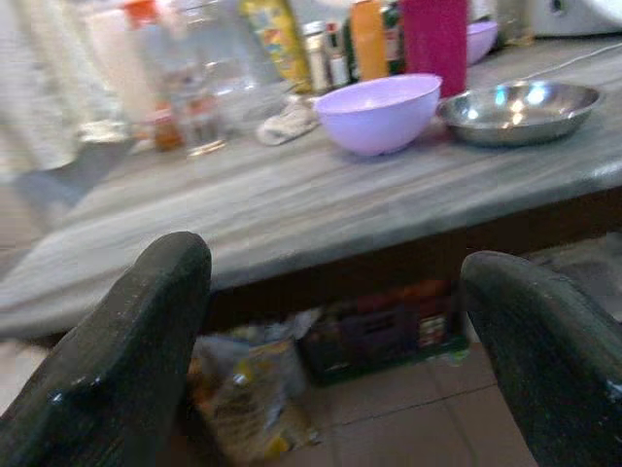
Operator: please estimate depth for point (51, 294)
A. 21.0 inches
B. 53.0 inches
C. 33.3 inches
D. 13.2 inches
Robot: D. 13.2 inches
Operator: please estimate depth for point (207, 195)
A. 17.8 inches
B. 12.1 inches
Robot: A. 17.8 inches
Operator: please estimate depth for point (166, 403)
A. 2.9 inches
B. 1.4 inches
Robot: A. 2.9 inches
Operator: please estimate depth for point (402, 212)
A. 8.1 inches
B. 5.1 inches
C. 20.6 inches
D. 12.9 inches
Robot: D. 12.9 inches
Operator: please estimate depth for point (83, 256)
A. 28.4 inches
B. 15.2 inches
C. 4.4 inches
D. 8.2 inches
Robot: B. 15.2 inches
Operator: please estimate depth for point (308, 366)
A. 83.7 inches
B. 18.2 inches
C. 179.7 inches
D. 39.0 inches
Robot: D. 39.0 inches
